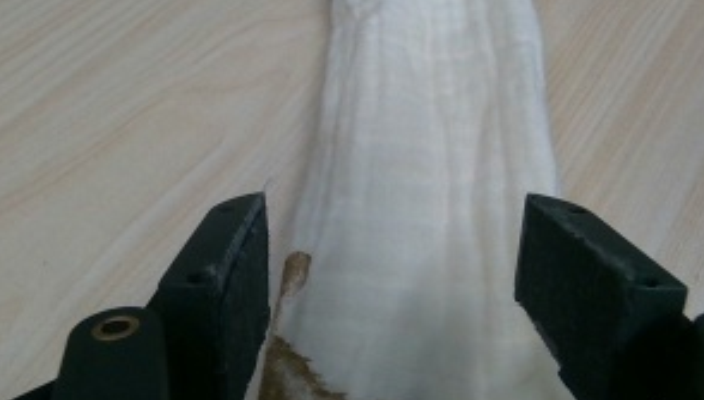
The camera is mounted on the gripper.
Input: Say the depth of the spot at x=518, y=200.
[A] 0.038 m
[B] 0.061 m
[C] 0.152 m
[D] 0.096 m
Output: C
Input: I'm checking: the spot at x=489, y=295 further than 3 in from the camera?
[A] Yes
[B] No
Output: A
